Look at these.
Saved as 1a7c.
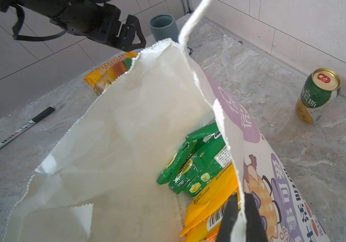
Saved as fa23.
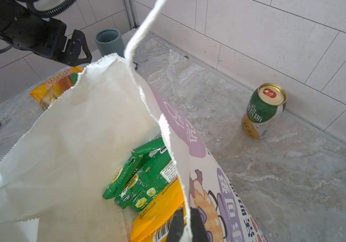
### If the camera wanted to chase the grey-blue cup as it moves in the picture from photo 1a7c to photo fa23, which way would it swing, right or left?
Left.

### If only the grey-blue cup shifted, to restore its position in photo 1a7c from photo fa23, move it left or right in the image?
Right.

